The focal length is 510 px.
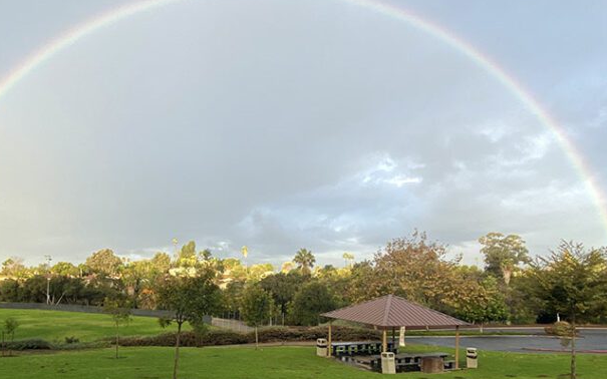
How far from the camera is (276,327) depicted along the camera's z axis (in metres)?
36.9

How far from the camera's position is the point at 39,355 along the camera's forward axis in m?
22.1

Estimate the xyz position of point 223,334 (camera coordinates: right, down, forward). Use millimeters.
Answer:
(-5111, 9209, 31266)

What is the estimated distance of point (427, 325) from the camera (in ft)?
67.5

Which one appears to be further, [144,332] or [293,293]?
[293,293]

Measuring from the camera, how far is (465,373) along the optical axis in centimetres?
1990

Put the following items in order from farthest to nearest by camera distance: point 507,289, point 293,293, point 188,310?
point 507,289
point 293,293
point 188,310

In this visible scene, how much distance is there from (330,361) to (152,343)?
11906mm

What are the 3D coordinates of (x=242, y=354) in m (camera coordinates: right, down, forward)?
(-2.99, 8.01, 23.93)

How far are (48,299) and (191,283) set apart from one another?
73.5 metres

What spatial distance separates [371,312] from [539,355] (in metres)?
10.9

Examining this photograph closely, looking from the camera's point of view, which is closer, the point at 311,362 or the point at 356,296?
the point at 311,362

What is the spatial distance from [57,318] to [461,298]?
3865cm

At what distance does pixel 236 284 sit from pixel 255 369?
187 feet

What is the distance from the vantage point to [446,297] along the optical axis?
3502 centimetres

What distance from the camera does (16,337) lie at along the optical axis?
33.4 metres

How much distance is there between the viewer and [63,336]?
3340 cm

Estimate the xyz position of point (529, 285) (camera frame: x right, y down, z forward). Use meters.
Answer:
(8.49, 3.70, 19.84)

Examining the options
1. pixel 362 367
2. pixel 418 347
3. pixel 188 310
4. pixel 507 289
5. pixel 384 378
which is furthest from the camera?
pixel 507 289

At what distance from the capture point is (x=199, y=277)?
46.9 feet

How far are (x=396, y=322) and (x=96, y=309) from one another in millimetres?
55422

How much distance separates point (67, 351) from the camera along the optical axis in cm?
2461

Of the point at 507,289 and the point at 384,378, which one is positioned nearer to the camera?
the point at 384,378
